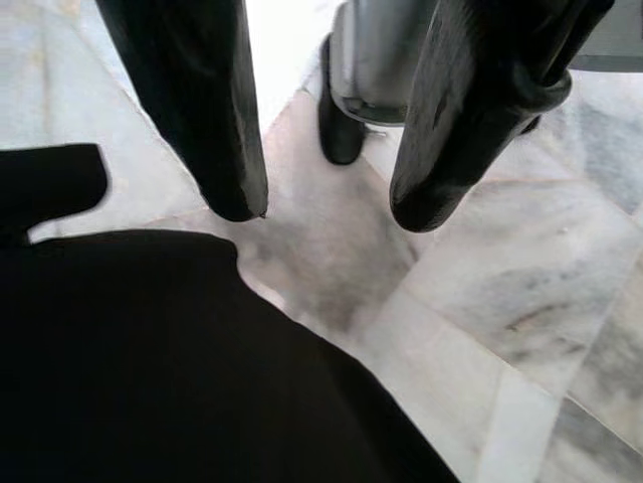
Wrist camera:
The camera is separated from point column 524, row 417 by 687 millimetres.
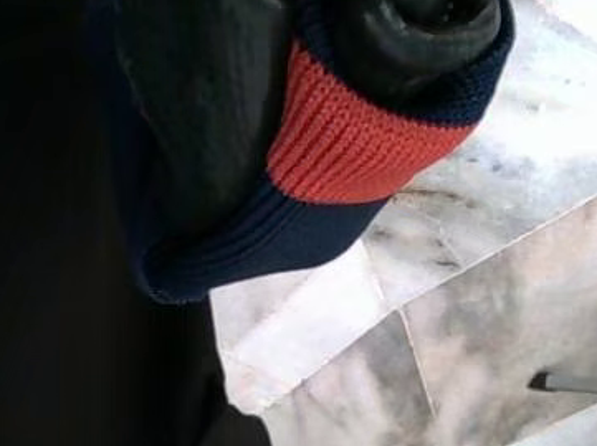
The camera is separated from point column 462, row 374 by 918 millimetres.
